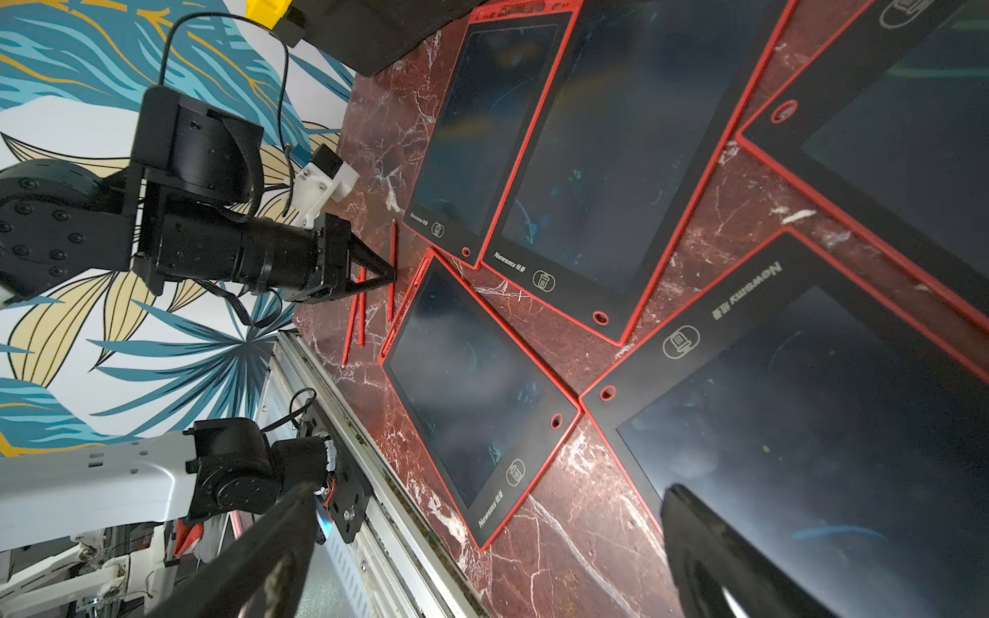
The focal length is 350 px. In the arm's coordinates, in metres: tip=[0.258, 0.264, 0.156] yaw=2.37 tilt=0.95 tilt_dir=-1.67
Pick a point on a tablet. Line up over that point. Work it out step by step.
Tablet: pixel (492, 410)
Going straight down, the gripper lands at: (652, 445)
Error right in the picture ≈ -0.123 m
Error up in the picture ≈ 0.013 m
Picture right, in the arm's axes = (cos(yaw), sin(yaw)) = (cos(2.37), sin(2.37)) = (-0.717, 0.697)
Picture up, in the arm's axes = (-sin(yaw), cos(yaw)) = (-0.697, -0.717)
Move = error right * picture right + error up * picture up = -0.123 * (-0.717, 0.697) + 0.013 * (-0.697, -0.717) = (0.079, -0.095) m
New position = tip + move = (0.258, 0.264) + (0.079, -0.095) = (0.337, 0.169) m
Length of the move = sqrt(0.079^2 + (-0.095)^2) = 0.124 m
Lined up to begin with (within 0.02 m)? 0.124 >= 0.02, so no
